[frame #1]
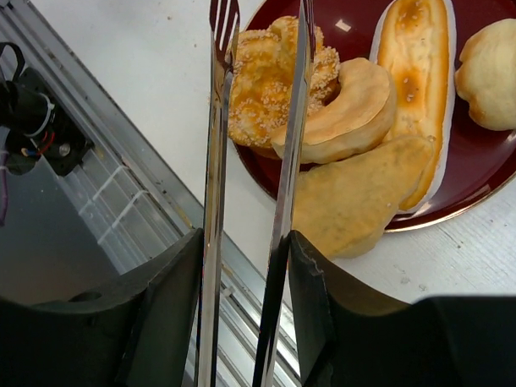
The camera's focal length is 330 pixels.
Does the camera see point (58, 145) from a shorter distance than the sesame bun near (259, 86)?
Nope.
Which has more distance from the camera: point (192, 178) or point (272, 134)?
point (192, 178)
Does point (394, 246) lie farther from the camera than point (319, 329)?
Yep.
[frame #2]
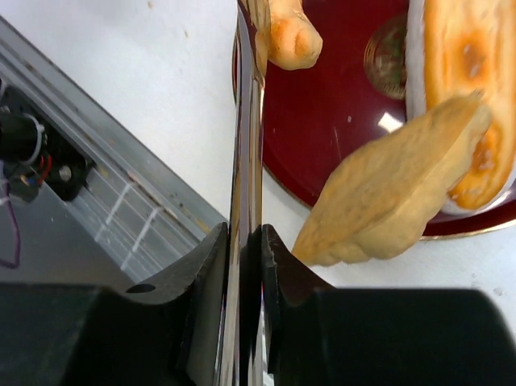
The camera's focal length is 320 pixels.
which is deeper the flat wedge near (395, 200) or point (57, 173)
point (57, 173)
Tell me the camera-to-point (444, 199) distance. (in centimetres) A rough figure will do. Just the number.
19
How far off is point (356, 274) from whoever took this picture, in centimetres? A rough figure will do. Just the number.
28
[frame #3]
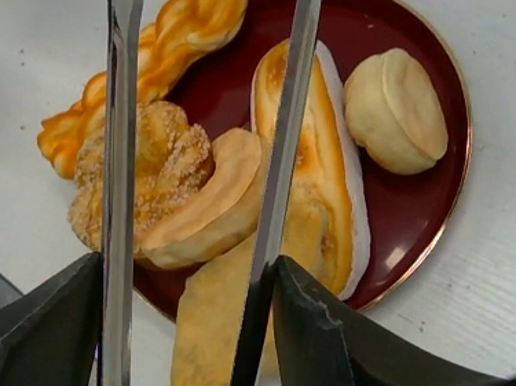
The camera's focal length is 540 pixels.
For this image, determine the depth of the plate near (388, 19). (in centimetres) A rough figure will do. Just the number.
44
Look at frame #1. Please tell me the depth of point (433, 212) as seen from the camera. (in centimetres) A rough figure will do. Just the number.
29
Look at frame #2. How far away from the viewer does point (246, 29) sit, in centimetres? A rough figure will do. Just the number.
16
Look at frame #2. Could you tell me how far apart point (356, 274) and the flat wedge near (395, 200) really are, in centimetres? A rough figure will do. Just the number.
11
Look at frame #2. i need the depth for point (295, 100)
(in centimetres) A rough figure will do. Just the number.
30
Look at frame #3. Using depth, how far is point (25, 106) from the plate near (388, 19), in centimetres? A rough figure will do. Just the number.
38
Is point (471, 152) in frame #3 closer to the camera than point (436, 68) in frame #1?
Nope.
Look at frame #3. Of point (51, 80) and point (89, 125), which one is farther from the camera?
point (51, 80)
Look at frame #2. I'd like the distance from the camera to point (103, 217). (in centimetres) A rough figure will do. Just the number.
40
